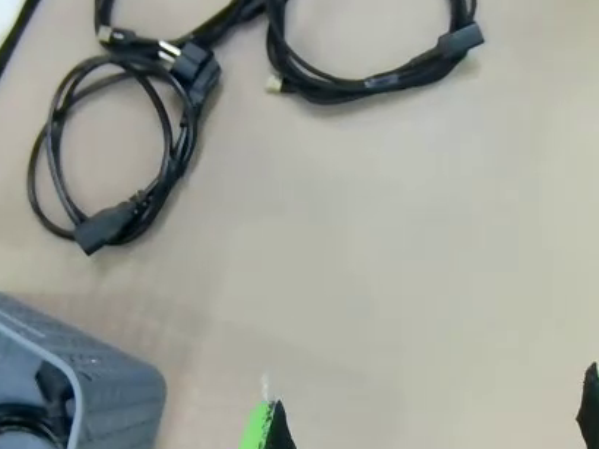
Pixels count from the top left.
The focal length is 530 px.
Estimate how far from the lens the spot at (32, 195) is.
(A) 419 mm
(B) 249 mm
A
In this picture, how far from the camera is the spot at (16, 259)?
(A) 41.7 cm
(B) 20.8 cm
A
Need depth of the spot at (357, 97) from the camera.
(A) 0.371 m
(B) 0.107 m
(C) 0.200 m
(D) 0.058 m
A
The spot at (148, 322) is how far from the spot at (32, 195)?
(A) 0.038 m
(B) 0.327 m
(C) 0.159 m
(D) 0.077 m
C
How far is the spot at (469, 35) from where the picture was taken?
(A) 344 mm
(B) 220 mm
A
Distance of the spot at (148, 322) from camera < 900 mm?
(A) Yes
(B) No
A
